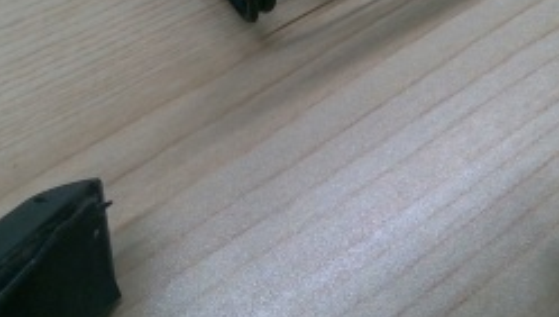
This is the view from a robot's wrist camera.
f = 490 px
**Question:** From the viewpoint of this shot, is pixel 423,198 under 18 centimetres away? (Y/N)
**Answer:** Y

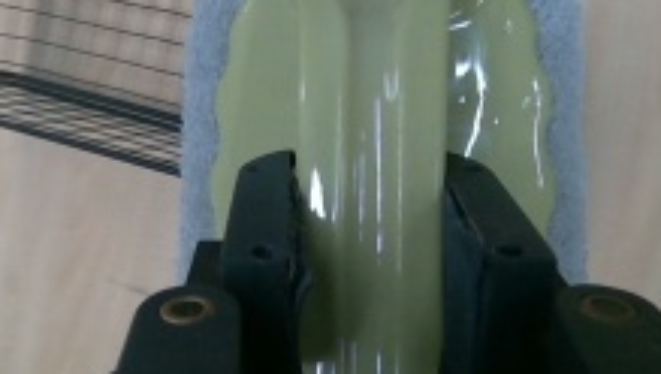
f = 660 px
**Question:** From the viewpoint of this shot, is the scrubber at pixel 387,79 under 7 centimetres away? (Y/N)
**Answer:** N

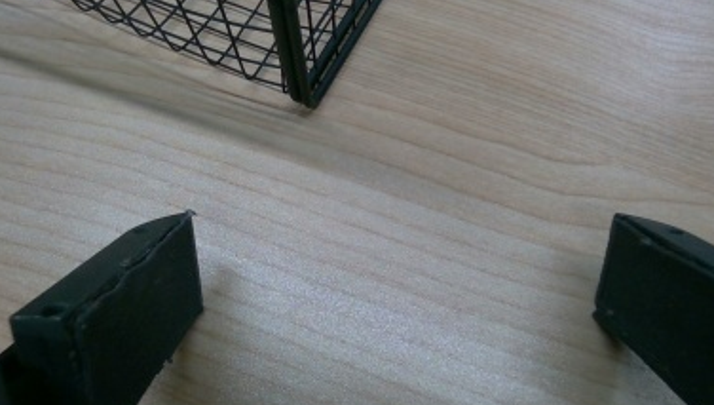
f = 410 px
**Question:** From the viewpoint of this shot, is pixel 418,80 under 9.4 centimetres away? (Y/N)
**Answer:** N

